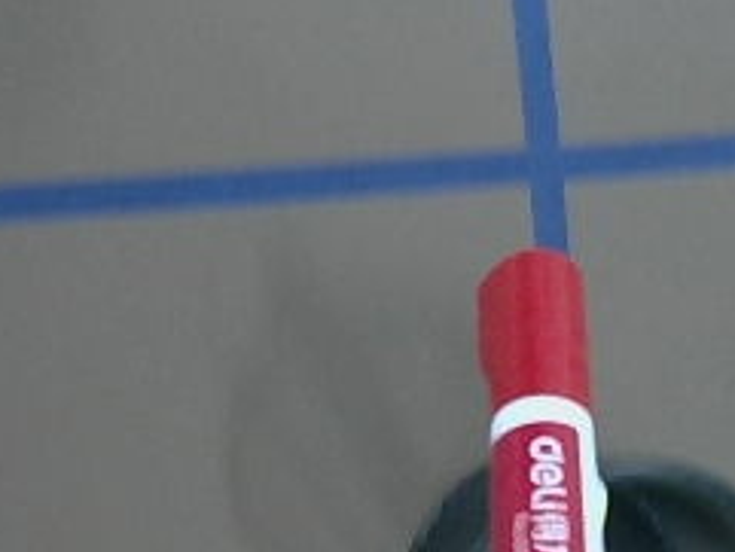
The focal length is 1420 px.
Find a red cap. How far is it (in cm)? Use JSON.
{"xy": [532, 309], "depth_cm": 21.3}
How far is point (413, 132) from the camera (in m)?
0.403
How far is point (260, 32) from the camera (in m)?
0.395
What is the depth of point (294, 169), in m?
0.398
